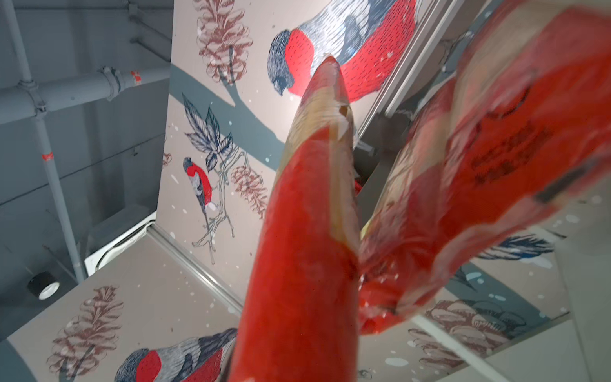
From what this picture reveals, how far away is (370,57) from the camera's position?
1.493 feet

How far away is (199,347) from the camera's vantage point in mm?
843

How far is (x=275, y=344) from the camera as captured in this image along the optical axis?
0.062 m

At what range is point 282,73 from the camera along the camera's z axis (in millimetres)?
535

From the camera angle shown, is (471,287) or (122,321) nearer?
(471,287)

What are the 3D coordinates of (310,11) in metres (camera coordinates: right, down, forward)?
(0.008, -0.302, 0.458)

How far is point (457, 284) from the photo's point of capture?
59.0 centimetres

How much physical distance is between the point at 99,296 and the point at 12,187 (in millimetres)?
2463

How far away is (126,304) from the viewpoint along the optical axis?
2.698ft

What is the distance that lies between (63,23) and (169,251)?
225.2 centimetres

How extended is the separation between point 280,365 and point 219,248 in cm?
89.8

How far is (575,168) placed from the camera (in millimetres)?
85

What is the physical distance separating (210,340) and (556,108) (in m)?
0.992

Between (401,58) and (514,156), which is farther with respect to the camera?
(401,58)

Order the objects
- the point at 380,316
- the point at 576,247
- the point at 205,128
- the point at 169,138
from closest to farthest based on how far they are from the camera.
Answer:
the point at 380,316
the point at 576,247
the point at 205,128
the point at 169,138

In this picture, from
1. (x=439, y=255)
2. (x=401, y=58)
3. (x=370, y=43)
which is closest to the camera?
(x=439, y=255)

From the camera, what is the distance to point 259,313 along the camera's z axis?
0.068m

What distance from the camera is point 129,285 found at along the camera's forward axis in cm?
85.8

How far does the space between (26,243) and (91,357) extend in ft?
9.591

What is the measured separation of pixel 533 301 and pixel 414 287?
21.81 inches

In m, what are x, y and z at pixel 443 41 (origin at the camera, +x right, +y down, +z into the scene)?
(0.198, -0.204, 0.392)

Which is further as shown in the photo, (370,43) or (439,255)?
(370,43)

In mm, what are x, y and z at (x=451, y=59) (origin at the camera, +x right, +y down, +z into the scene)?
(217, -187, 410)
